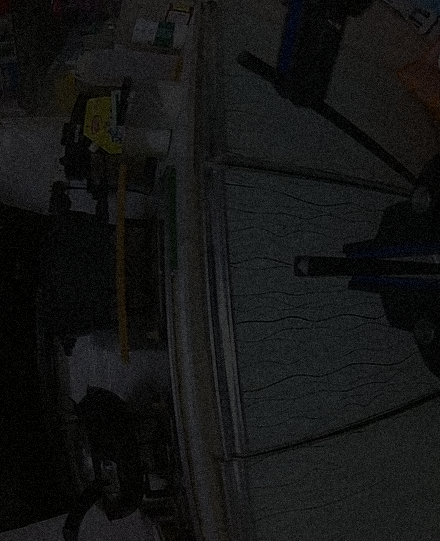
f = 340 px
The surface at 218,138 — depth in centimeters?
51.1
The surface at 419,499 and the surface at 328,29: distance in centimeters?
81.9
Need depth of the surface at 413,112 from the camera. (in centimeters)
72.2
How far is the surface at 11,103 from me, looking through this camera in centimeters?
88.0
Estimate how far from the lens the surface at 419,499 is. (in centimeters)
51.0
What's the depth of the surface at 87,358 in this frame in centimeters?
93.3
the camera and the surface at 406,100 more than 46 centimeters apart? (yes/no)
yes
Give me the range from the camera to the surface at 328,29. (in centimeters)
9.5
